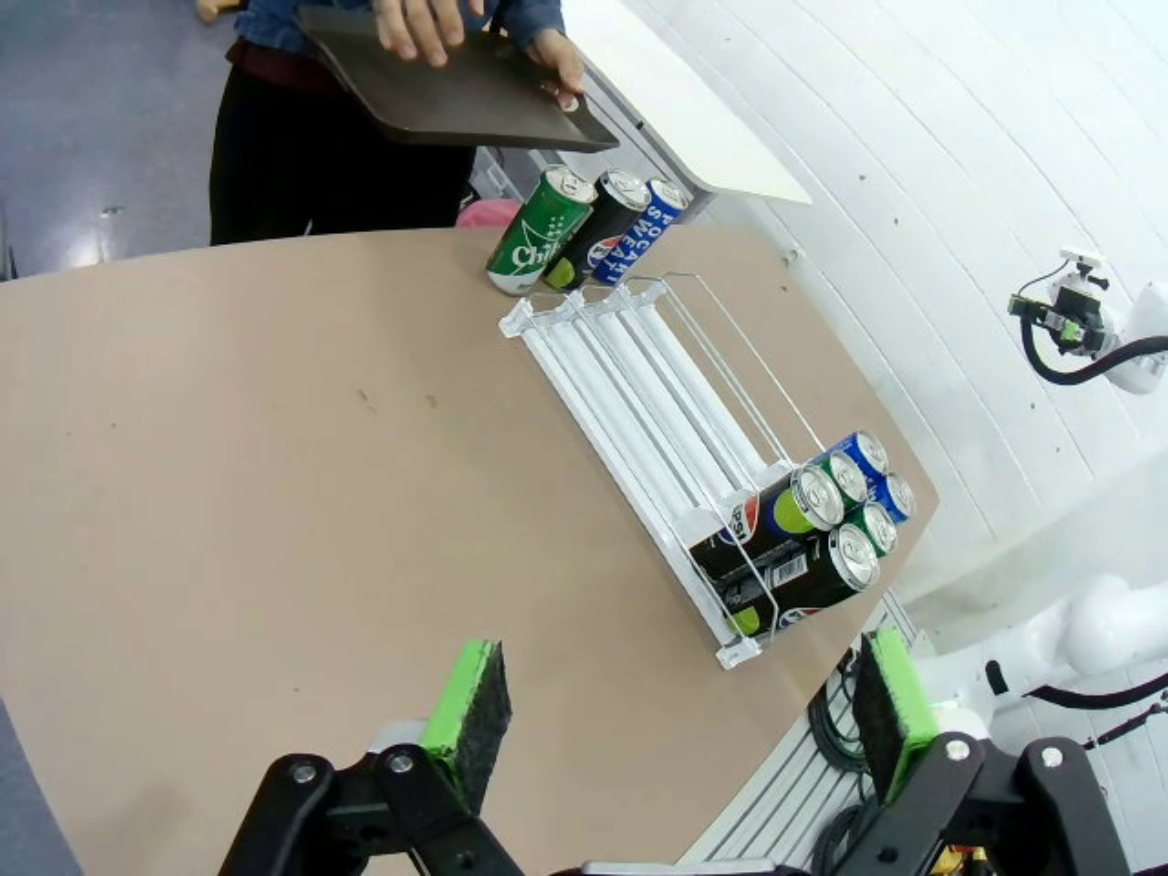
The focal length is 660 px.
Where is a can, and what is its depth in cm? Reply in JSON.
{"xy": [557, 208], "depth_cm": 55.2}
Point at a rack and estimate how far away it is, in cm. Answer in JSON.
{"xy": [670, 418], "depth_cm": 66.7}
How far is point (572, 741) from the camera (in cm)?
43.1
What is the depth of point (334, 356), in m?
0.479
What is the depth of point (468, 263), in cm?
62.3
